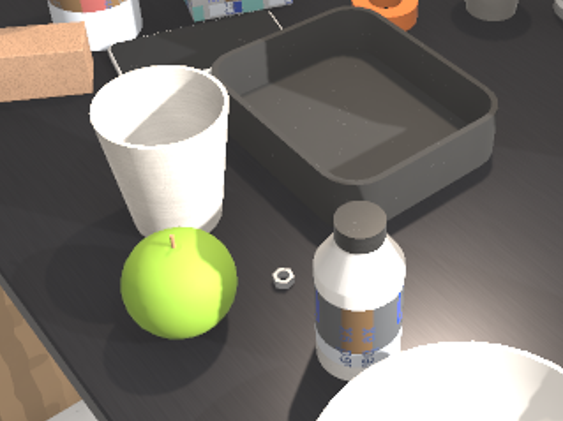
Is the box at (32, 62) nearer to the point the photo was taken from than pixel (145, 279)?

nope

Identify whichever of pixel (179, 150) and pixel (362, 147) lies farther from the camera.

pixel (362, 147)

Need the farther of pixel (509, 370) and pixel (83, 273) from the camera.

pixel (83, 273)

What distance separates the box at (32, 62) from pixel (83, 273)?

8.2 inches

